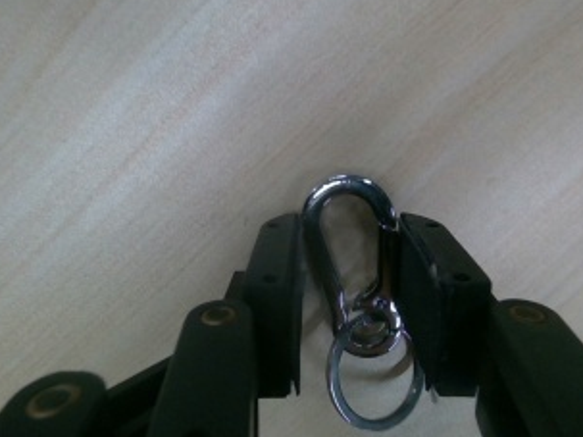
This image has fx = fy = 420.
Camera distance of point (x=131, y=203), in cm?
10.3 centimetres
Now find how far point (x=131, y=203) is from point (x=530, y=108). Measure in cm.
10.5 centimetres
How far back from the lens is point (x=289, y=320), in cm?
6.9 centimetres
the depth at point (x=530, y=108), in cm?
10.7 centimetres
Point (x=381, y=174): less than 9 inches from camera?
Yes
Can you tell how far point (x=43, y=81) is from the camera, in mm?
97 millimetres
